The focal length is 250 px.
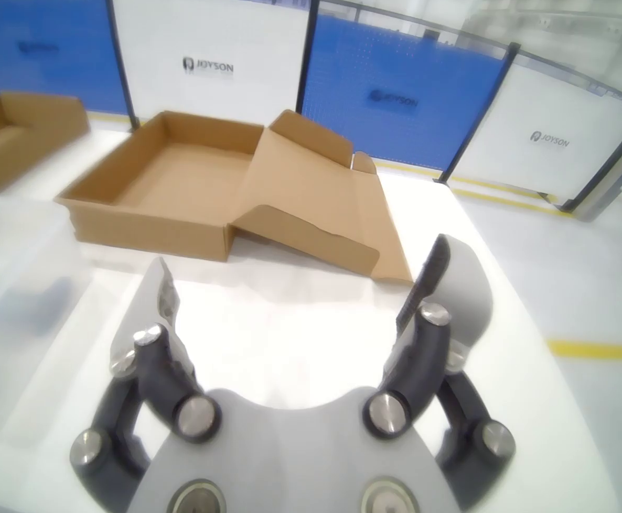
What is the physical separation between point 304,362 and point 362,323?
0.291 feet

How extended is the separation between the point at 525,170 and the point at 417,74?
1.556m

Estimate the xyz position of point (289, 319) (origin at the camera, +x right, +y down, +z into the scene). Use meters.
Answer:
(-0.028, 0.076, 0.300)

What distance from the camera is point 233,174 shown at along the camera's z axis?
47.8cm

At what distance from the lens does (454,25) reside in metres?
1.701

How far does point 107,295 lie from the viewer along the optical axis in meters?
0.275

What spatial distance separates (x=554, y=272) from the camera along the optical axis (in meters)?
1.939

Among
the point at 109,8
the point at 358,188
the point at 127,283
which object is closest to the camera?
the point at 127,283

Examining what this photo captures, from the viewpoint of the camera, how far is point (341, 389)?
0.855ft

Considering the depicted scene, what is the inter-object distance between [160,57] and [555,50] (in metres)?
3.118

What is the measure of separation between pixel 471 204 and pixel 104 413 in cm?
281.5

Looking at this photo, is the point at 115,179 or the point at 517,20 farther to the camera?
the point at 517,20

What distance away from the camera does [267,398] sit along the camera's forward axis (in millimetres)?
242

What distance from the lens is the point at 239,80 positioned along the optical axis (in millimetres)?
1949

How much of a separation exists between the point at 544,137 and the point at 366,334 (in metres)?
3.092

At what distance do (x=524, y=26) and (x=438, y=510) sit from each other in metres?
2.863

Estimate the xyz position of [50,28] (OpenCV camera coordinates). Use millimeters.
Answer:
(-2092, -1840, 1620)

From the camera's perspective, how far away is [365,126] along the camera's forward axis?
2196mm

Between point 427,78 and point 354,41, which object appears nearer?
point 354,41

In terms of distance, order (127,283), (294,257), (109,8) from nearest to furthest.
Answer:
1. (127,283)
2. (294,257)
3. (109,8)

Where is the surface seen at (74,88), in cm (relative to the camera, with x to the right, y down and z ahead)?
(-212.4, -151.2, 196.8)

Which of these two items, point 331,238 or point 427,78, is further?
point 427,78

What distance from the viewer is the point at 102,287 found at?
0.918ft
